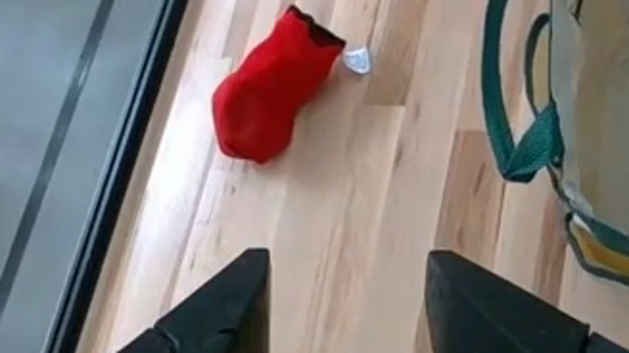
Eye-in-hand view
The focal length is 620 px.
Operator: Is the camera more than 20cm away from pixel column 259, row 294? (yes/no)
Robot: no
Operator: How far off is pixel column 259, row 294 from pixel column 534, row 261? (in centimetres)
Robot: 36.4cm
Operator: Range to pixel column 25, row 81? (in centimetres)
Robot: 224.2cm
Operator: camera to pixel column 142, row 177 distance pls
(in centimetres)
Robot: 60.6cm
